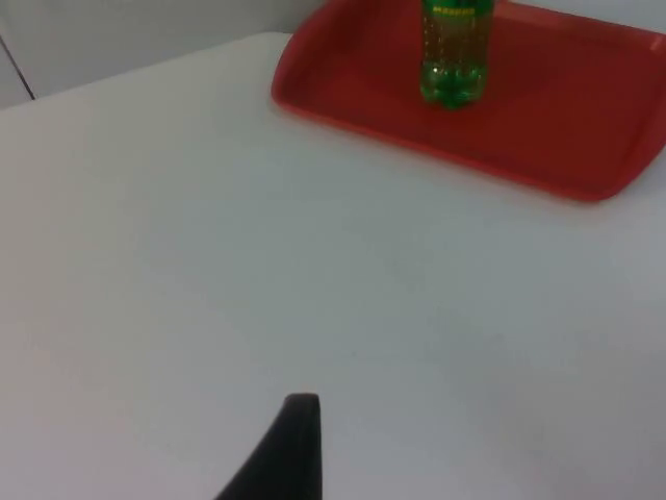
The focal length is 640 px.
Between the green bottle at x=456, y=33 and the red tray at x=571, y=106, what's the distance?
About 0.135 meters.
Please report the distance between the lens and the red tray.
About 0.606 meters.
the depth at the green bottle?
About 0.563 meters.
